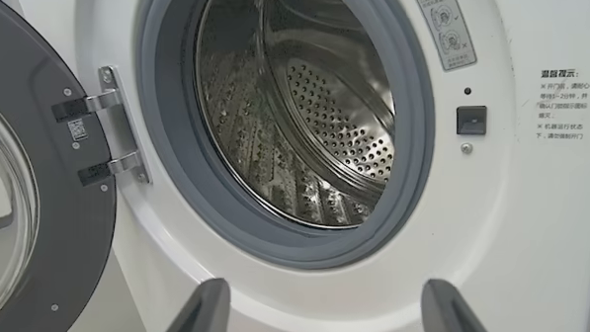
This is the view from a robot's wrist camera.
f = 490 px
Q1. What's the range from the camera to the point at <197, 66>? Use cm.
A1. 56.0 cm or so.

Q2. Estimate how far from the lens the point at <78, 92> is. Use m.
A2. The camera is 0.511 m from the point at <78, 92>.

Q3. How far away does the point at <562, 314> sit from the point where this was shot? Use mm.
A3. Roughly 352 mm from the viewpoint.

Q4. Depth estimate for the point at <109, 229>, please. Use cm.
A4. The point at <109, 229> sits about 55.6 cm away.

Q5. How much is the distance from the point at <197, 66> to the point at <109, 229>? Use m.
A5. About 0.212 m, straight-line.

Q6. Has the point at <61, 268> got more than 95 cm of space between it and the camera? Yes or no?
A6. No.

